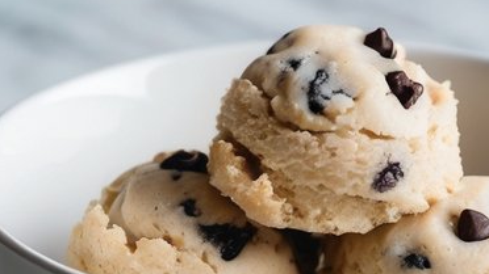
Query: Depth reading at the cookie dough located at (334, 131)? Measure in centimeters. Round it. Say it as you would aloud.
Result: Fifty-five centimetres.
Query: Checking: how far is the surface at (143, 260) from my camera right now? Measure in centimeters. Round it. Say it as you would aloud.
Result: Fifty-five centimetres.
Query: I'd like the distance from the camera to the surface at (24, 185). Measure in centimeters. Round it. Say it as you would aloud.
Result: Fifty-nine centimetres.
